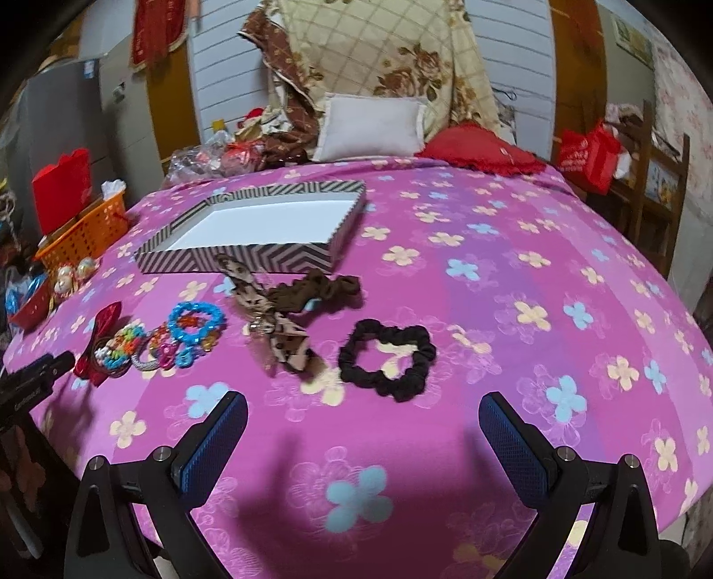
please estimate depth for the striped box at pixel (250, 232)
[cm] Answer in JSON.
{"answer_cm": 38.0}
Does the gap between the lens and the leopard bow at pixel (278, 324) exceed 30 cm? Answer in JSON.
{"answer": false}
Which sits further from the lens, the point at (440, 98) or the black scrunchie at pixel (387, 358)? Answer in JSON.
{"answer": "point at (440, 98)"}
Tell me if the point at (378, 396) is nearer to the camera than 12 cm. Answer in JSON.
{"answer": false}
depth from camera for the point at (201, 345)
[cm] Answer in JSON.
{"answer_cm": 20.8}
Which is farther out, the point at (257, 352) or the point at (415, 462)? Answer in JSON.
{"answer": "point at (257, 352)"}
